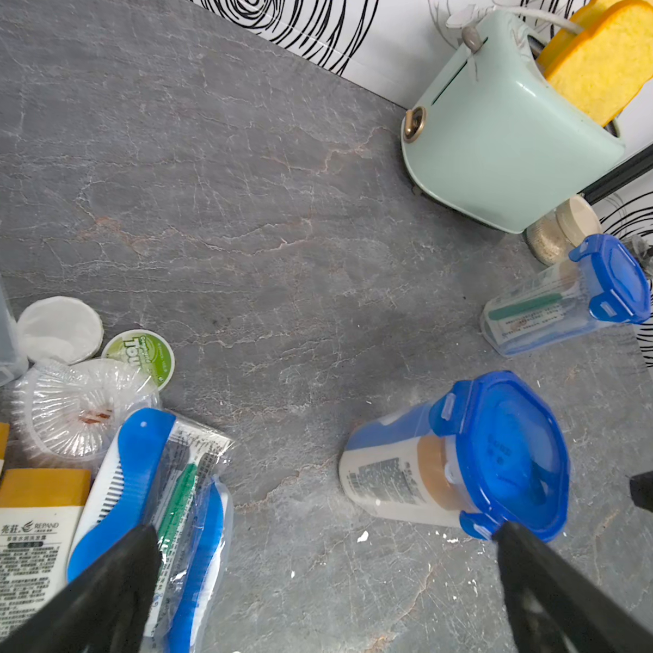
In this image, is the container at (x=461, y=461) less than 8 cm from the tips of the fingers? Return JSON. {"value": false}
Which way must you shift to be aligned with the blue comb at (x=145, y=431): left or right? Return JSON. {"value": "left"}
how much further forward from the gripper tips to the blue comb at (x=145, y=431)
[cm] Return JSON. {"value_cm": 11.4}
